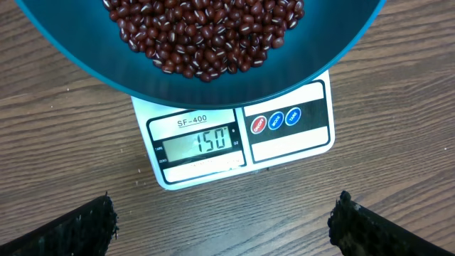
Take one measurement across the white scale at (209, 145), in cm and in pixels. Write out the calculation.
True span ~ 15.2 cm
Edge pixels: (145, 144), (333, 118)
Span in pixels = sqrt((333 - 145)**2 + (144 - 118)**2) = 190 px
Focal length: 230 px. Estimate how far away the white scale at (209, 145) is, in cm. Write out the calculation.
Distance = focal length * true span / span in pixels = 230 * 15.2 / 190 = 18.4 cm
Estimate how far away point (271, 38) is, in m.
0.150
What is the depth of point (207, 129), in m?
0.181
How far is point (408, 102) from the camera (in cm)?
21.2
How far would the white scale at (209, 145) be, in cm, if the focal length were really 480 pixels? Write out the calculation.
Distance = focal length * true span / span in pixels = 480 * 15.2 / 190 = 38.4 cm
